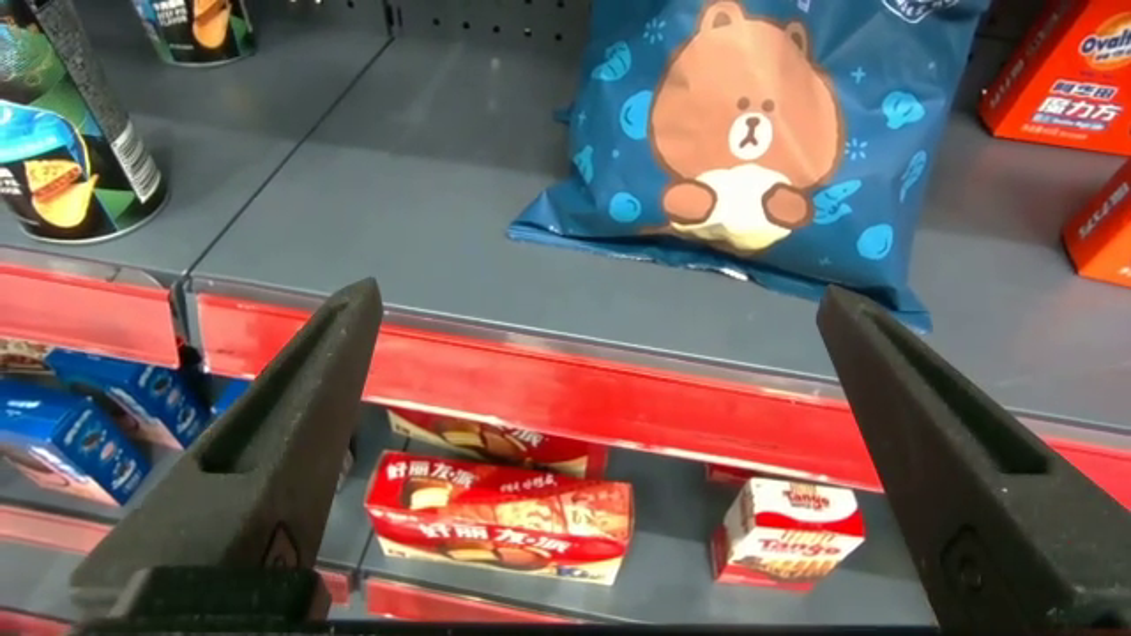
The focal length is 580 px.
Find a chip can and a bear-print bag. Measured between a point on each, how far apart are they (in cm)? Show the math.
Chip can: pixel (83, 193), depth ≈ 27.2 cm
Bear-print bag: pixel (760, 108), depth ≈ 25.9 cm
Offset across the image ≈ 31.8 cm
Depth offset = 27.2 - 25.9 = 1.3 cm
Distance = sqrt(offset across the image^2 + depth offset^2) = sqrt(31.8^2 + 1.3^2) = 31.8 cm
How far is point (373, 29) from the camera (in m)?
0.468
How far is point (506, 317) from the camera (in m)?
0.275
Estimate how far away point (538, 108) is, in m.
0.411
